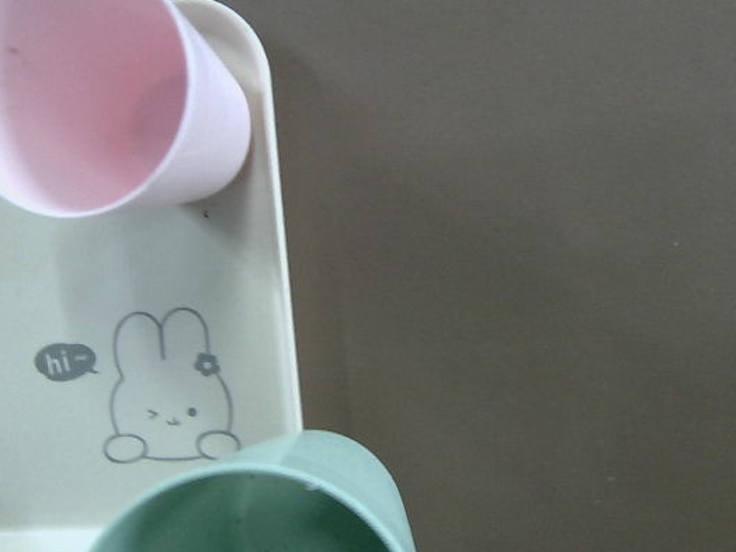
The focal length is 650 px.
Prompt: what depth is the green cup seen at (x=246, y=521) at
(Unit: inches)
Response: 8.7

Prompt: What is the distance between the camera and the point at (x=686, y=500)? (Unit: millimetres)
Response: 247

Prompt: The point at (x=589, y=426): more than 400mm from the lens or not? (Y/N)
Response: N

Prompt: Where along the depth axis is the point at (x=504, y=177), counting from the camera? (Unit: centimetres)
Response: 25.1

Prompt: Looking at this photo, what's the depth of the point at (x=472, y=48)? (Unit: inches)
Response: 9.8

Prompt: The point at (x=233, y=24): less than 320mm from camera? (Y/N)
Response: Y

